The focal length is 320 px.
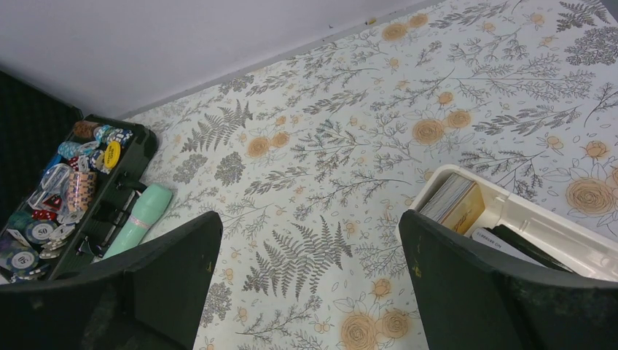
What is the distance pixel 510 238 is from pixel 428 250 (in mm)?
262

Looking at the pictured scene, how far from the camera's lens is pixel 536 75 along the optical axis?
392 mm

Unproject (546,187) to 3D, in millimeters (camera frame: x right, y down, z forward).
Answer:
(253, 10, 336)

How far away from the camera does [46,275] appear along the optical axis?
51.7 cm

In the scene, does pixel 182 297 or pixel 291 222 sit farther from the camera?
pixel 291 222

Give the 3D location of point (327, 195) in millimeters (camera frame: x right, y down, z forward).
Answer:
(21, 23, 432)

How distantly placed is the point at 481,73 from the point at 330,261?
0.322 meters

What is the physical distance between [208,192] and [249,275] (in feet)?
0.540

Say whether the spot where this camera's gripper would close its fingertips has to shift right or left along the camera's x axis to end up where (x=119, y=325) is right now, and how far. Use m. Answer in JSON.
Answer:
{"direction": "left", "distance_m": 0.043}

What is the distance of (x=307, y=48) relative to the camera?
57.4cm

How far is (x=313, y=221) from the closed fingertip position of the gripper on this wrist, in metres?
0.277

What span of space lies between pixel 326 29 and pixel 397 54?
5.81 inches

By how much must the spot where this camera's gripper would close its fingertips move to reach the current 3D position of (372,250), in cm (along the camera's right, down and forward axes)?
(7.3, 6.8, 22.9)

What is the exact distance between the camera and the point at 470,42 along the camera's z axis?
0.449 meters

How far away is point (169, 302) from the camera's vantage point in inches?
3.77

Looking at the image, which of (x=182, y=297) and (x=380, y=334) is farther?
(x=380, y=334)

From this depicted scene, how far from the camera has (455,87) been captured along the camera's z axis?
42.9 centimetres

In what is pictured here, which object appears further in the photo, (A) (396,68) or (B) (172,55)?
(B) (172,55)

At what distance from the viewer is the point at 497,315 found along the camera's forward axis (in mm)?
71

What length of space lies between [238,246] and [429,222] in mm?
372

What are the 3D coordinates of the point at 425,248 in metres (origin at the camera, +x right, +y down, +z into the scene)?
(0.042, 0.026, 0.117)

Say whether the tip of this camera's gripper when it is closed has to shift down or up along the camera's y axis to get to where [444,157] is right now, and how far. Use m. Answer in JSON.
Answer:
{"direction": "up", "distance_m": 0.044}

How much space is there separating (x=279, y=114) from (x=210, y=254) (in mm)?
423

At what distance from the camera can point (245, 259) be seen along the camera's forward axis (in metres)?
0.438

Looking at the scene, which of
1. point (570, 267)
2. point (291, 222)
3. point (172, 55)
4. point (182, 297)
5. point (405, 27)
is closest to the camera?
point (182, 297)

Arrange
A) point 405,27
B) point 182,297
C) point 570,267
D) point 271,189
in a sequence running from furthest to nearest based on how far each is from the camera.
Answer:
point 405,27
point 271,189
point 570,267
point 182,297

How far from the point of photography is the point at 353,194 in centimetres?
41.9
